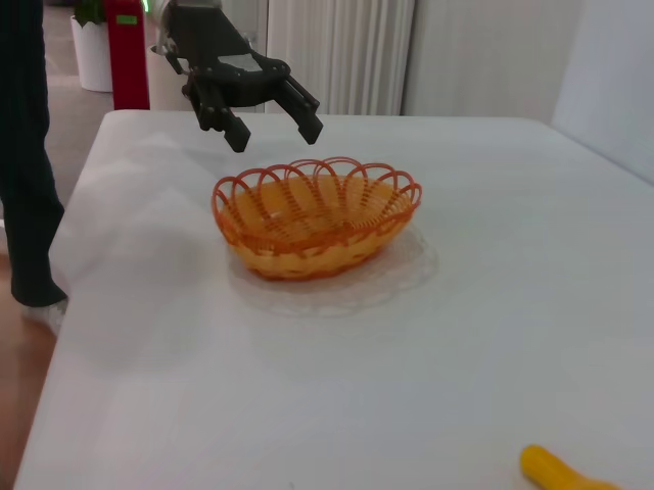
How far is the point at x=137, y=187 from where the picture was taken? (in m) Answer in a sentence. The scene depth at the point at x=137, y=187 is 0.570 m.
Guess how far the point at x=29, y=298 is from the lens. (in m) Answer in a sentence. From where the picture was taken, the point at x=29, y=298 is about 1.576 m away.
What is the depth value of the point at x=211, y=212? (in m) Answer in a sentence. Along the camera's viewing axis, the point at x=211, y=212 is 0.533 m out.
Quick one: depth of the point at x=260, y=230? (in m) Answer in a sentence. Relative to the camera, the point at x=260, y=230 sits at a depth of 0.483 m.
How much distance lies between the point at x=137, y=187 and the point at x=38, y=37, point to point? (in m) Reply in plain English. Straight-line distance, the point at x=137, y=187 to the point at x=38, y=37: 0.861 m.
